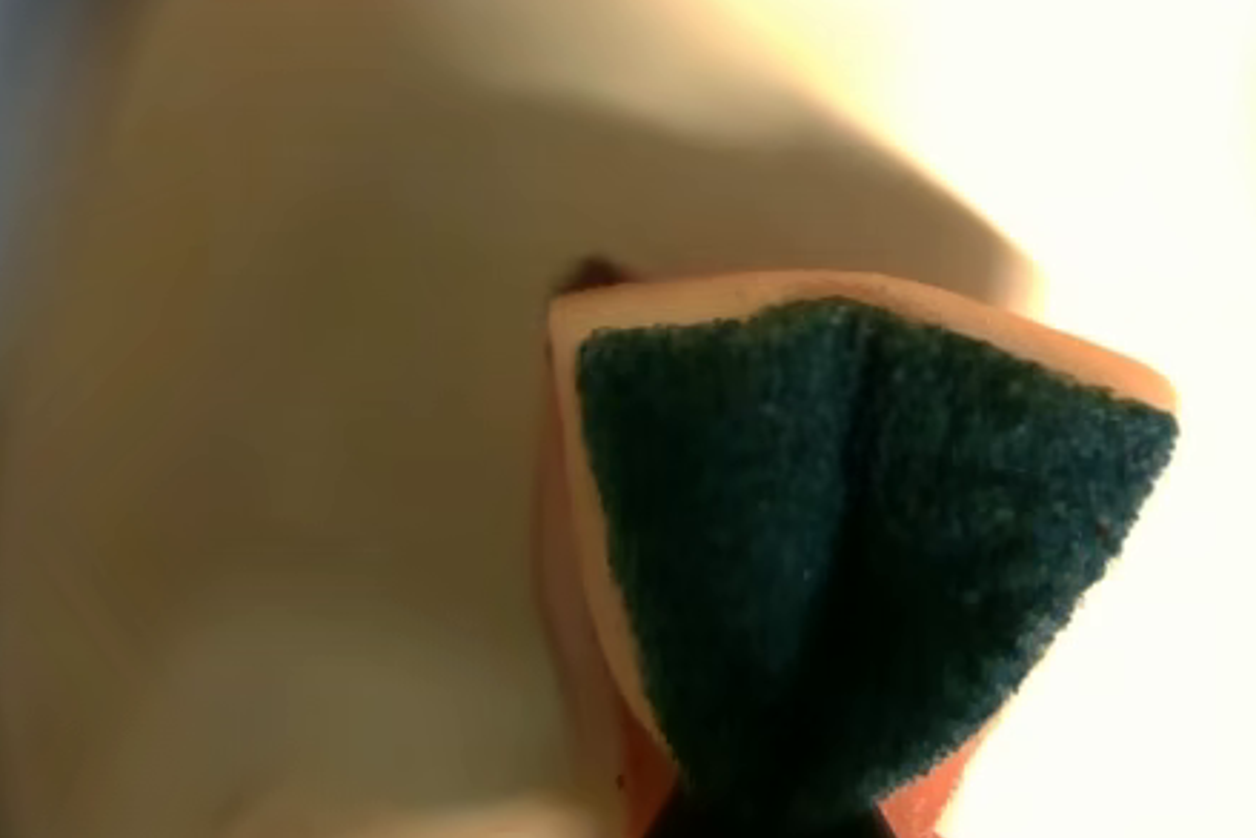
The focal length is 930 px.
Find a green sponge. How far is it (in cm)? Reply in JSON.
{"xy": [876, 487], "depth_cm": 8.3}
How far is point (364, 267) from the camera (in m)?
0.085
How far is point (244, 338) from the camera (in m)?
0.083
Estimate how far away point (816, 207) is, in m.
0.101
